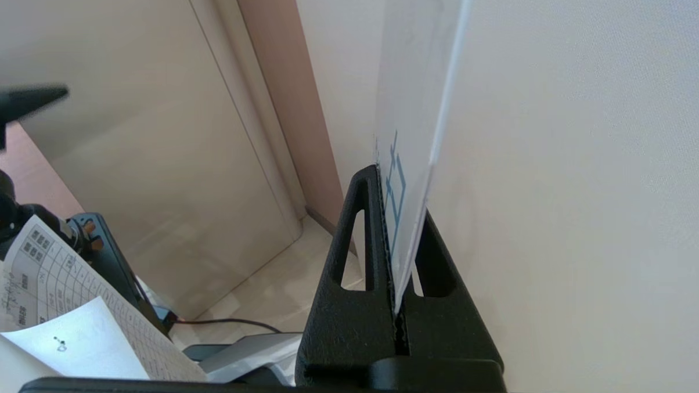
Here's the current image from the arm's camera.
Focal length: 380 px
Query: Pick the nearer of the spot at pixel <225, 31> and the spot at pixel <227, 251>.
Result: the spot at pixel <225, 31>
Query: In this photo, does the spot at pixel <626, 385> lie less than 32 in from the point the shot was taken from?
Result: yes
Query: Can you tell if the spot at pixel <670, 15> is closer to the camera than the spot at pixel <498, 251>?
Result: yes
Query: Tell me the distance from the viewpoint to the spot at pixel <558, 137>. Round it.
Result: 14 in
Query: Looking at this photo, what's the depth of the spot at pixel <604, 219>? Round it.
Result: 15 in
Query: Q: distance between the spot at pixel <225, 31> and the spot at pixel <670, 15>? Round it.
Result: 30 in
